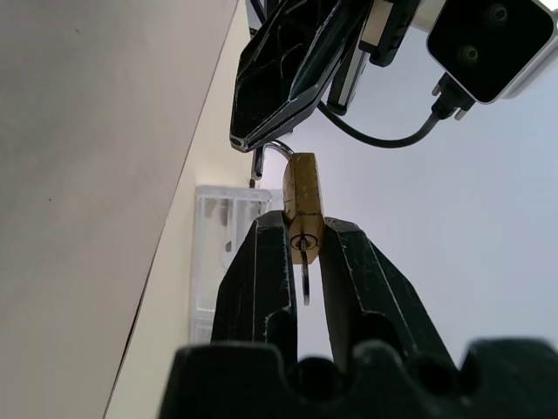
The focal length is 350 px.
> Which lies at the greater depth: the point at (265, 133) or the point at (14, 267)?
point at (14, 267)
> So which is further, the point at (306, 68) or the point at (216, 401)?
point at (306, 68)
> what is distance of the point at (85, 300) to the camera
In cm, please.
20.4
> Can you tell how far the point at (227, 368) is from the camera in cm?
5.3
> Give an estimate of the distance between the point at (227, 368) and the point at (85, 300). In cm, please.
18.7
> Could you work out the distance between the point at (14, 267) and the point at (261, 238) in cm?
13.6
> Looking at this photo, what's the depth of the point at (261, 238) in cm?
8.2
